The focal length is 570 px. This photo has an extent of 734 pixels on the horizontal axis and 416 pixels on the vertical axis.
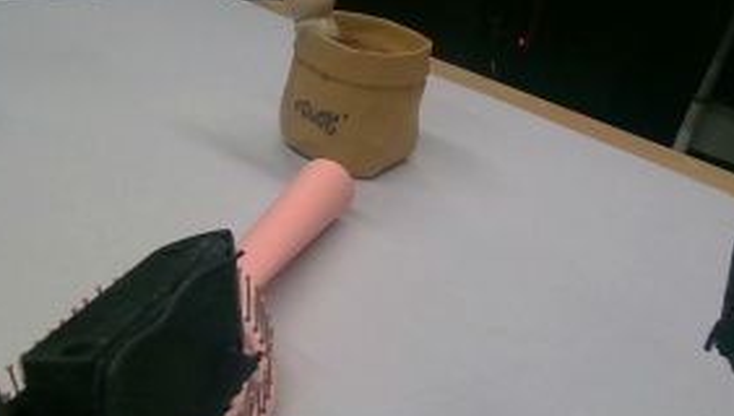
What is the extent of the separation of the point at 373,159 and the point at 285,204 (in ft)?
0.282

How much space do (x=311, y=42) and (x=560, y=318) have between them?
0.194m

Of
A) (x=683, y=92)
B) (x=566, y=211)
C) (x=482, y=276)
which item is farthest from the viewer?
(x=683, y=92)

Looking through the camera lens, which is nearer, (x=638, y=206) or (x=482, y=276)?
(x=482, y=276)

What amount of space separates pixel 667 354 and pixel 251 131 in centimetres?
27.5

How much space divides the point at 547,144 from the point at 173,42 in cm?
32.5

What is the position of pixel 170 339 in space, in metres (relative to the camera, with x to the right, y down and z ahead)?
(-0.023, 0.016, 0.069)

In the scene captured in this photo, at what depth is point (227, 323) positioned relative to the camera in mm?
84

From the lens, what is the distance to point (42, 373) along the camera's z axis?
6.0 centimetres

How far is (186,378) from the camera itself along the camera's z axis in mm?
73

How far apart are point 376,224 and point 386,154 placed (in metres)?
0.054

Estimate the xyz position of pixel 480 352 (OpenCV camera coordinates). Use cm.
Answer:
(4.7, 6.0, 22.8)

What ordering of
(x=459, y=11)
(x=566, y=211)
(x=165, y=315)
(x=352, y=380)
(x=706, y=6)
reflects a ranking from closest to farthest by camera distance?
(x=165, y=315) → (x=352, y=380) → (x=566, y=211) → (x=706, y=6) → (x=459, y=11)

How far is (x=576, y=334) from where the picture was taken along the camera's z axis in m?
0.242

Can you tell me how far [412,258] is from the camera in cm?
27.8

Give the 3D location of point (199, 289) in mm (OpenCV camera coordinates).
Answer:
(-22, 11, 77)

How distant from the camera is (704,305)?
0.871ft

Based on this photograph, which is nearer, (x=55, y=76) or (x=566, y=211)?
(x=566, y=211)

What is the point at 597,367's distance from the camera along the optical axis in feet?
0.740

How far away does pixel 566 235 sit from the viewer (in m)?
0.310

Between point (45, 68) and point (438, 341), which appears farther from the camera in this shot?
point (45, 68)

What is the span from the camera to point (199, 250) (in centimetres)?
8.4

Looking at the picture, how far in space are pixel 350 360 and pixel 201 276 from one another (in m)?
0.151
